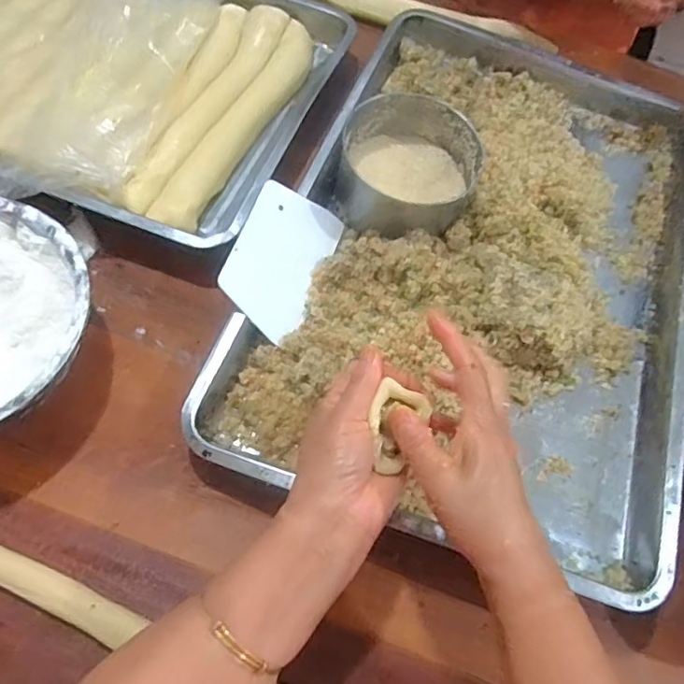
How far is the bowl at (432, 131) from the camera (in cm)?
58.3
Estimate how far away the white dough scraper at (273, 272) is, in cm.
54.1
